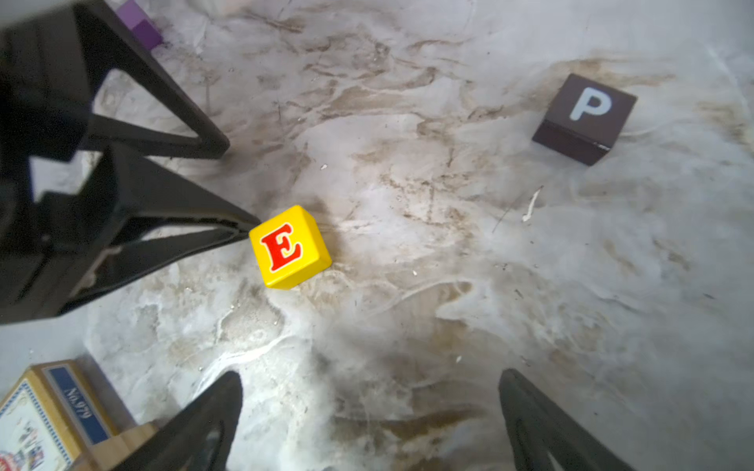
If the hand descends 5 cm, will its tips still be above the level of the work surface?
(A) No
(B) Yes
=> A
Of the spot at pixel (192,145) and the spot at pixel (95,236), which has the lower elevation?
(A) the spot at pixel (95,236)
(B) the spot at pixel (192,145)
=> B
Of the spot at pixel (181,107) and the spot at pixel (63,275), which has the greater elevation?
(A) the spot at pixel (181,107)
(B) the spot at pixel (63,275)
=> B
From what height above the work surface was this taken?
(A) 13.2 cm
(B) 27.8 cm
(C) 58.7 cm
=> A
